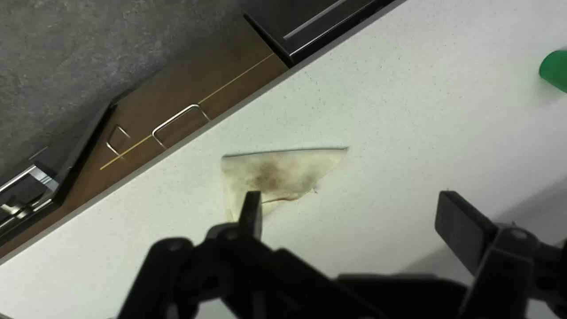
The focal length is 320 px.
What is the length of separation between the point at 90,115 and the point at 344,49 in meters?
1.248

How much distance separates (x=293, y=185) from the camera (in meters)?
0.558

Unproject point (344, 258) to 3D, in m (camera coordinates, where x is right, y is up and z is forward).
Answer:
(0.134, -0.221, 0.731)

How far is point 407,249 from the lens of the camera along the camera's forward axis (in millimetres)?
763

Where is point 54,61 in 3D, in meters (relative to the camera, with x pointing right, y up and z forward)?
(-0.857, 0.367, 1.213)

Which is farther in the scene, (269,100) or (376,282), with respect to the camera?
(269,100)

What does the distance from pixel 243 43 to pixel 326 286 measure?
0.825 meters

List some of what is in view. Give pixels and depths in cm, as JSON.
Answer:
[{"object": "towel", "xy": [284, 170], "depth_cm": 54.0}]

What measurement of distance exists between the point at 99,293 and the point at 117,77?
92.8 cm

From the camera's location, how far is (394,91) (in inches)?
21.04

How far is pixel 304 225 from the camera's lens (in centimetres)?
65.3

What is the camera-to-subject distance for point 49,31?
3.798 feet

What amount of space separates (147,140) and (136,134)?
4.14 inches

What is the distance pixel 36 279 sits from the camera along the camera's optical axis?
0.589 meters

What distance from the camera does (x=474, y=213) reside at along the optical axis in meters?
0.131

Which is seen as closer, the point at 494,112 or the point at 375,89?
the point at 375,89

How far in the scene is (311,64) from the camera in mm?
483
